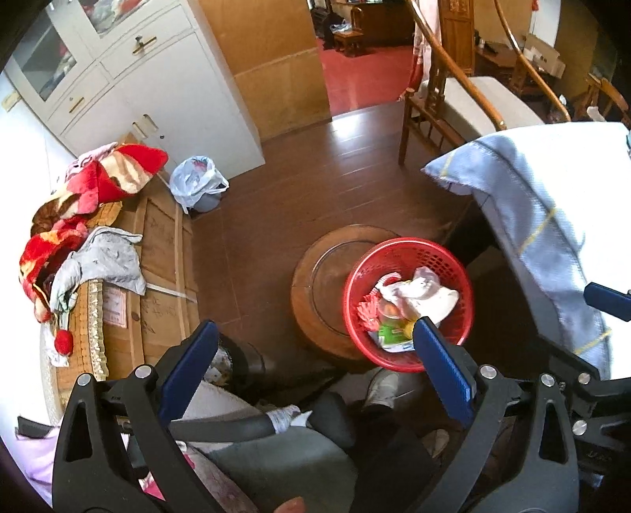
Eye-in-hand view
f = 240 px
Is the spot at pixel <363, 51> farther from the camera than the spot at pixel <463, 131>, or is it the other way around? The spot at pixel <363, 51>.
Quick check: how far is the spot at pixel <126, 369> from the spot at pixel <357, 92>? Report lengths in mm. 2318 millimetres.
how far the spot at pixel <198, 156> from the spot at pixel <513, 339>
Report lengths in mm. 1683 millimetres.
Determine whether the spot at pixel <198, 156> is positioned at a distance of less than 500 millimetres from the camera. Nope.
